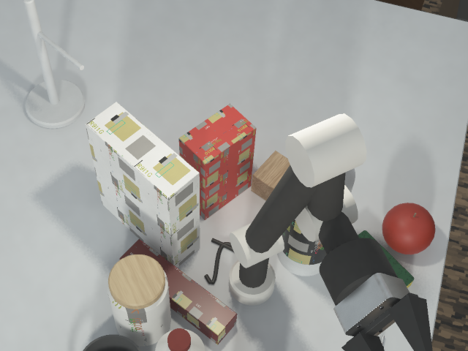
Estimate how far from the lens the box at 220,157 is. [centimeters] 114.7 centimetres.
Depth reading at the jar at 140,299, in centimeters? 102.7 centimetres.
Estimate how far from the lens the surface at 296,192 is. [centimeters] 81.6 centimetres.
